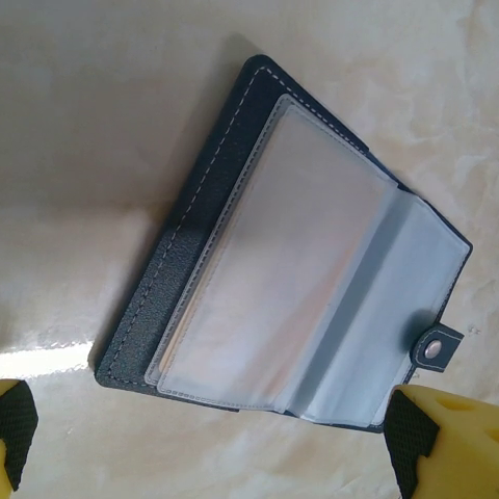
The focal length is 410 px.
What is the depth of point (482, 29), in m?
0.163
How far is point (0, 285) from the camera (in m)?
0.102
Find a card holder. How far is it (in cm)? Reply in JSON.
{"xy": [296, 278], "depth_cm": 13.9}
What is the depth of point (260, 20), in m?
0.116
